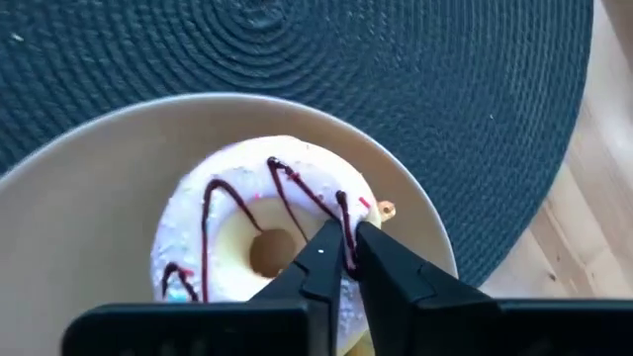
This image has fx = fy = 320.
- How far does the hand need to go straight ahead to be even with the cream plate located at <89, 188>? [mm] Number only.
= 21
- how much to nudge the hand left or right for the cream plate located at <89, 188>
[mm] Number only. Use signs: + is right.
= -103
